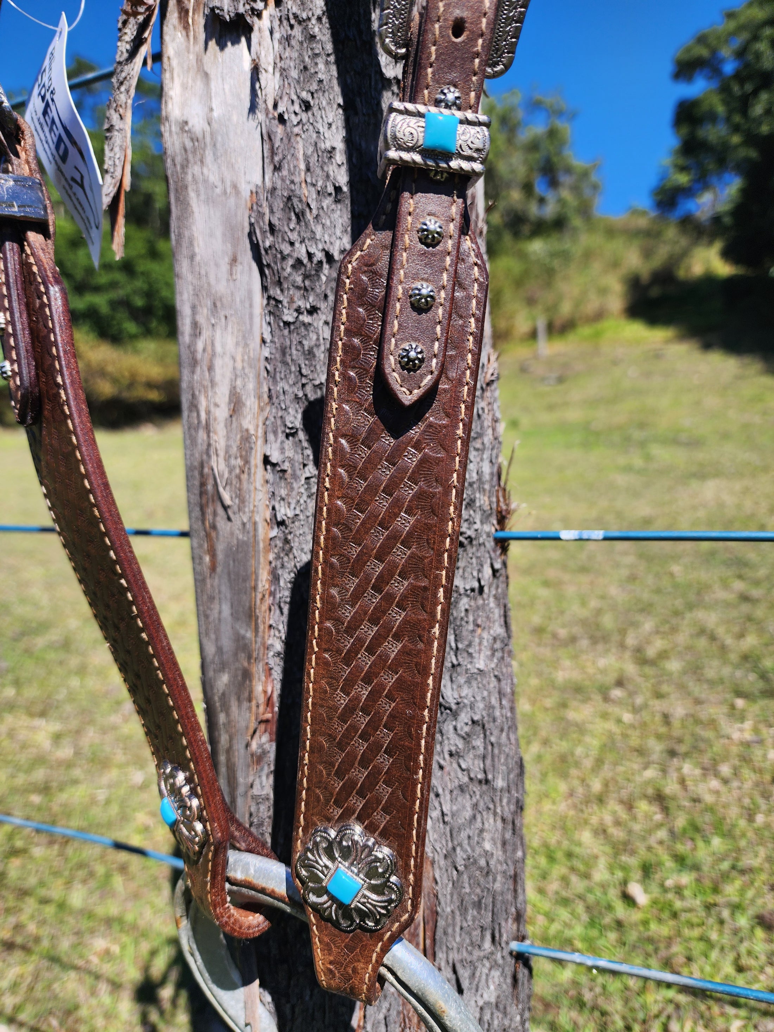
Checking the silver buckle at (x=413, y=140) against the paper hang tag, the farther from the camera turns out to be the paper hang tag.
The silver buckle at (x=413, y=140) and the paper hang tag at (x=65, y=143) are 6 inches apart.
End to end, the paper hang tag spans about 4 inches.
